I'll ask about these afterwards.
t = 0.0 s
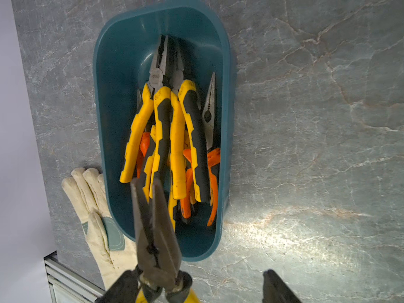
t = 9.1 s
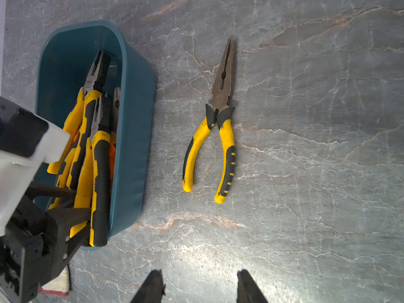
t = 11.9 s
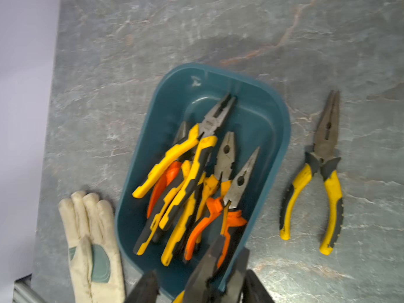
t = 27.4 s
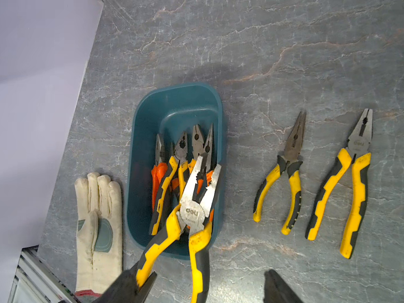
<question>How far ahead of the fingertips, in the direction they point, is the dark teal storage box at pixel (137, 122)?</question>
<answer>~279 mm</answer>
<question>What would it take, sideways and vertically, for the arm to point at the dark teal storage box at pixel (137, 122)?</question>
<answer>left: 105 mm and up: 5 mm</answer>
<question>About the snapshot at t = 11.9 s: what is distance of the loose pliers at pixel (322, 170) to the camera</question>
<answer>~213 mm</answer>
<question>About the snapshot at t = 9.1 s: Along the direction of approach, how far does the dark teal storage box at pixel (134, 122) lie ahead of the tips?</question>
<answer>~165 mm</answer>
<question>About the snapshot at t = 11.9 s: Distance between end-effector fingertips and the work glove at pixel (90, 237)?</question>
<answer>~351 mm</answer>
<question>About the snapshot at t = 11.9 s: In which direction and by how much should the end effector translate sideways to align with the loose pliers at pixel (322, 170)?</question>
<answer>right: 134 mm</answer>
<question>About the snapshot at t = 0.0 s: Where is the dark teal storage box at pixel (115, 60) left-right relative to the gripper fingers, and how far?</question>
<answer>left: 100 mm</answer>
